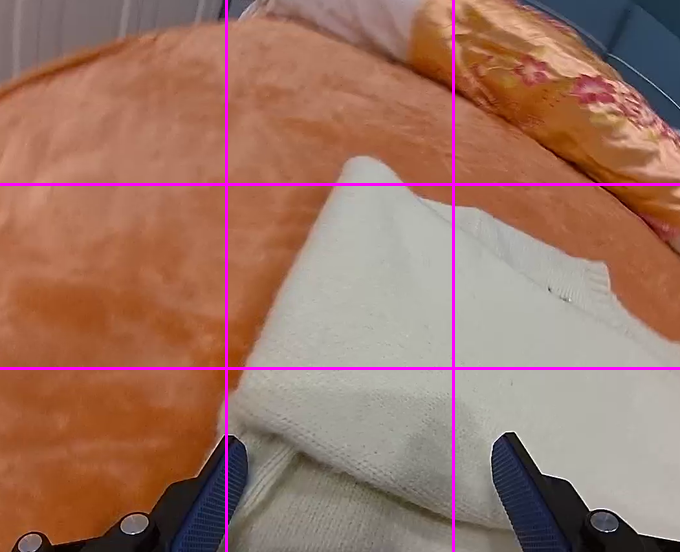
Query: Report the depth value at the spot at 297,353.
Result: 132 millimeters
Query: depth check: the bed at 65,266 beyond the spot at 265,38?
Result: no
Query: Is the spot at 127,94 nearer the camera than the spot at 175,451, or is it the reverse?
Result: the spot at 175,451
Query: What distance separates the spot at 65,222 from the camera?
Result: 158 millimeters
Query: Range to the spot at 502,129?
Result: 547 millimeters
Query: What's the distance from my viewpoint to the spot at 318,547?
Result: 96 millimeters
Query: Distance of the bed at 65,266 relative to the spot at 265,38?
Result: 510 millimeters
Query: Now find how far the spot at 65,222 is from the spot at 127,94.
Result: 170 millimeters
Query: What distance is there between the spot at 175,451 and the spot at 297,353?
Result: 52 millimeters
